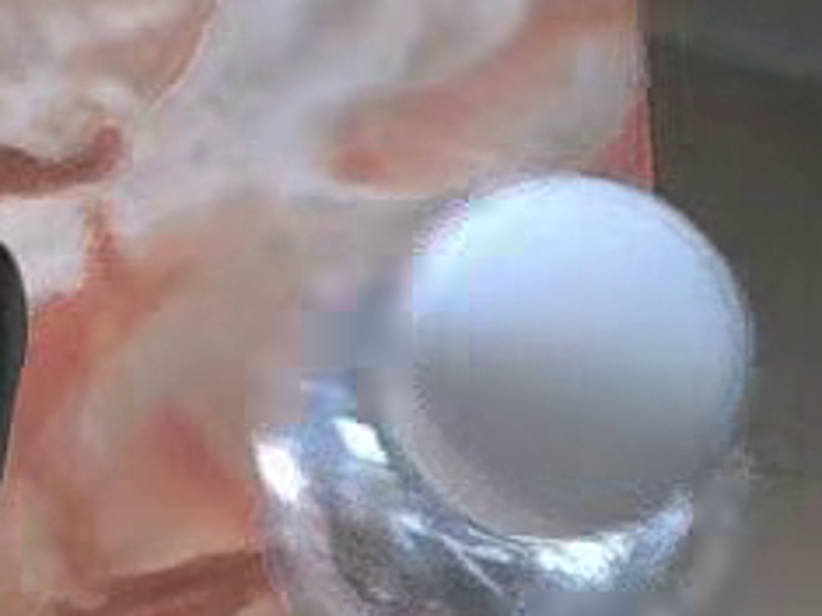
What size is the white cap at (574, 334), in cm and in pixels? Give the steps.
Physical span ≈ 2.9 cm
Opposite edges: (555, 532), (590, 180)
Span in pixels = √((590 − 555)² + (532 − 180)²) = 354 px
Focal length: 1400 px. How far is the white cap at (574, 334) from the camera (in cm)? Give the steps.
Distance = focal length × physical span / span in pixels = 1400 × 2.9 / 354 = 11.5 cm
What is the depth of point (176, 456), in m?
0.241
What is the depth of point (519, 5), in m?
0.273
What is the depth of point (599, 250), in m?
0.116
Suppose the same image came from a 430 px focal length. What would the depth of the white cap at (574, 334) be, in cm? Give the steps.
Distance = focal length × physical span / span in pixels = 430 × 2.9 / 354 = 3.5 cm
